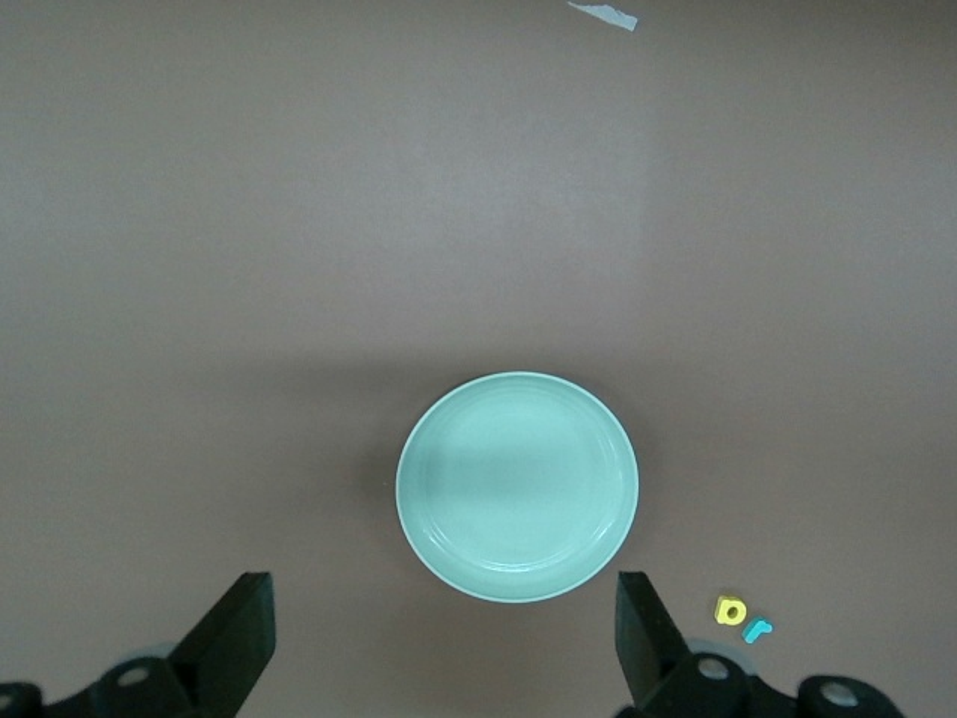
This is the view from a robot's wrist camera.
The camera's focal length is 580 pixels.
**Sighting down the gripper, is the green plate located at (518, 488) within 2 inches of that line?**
No

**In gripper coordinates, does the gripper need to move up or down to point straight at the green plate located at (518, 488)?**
Down

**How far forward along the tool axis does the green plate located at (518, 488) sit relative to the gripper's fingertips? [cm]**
32.5 centimeters

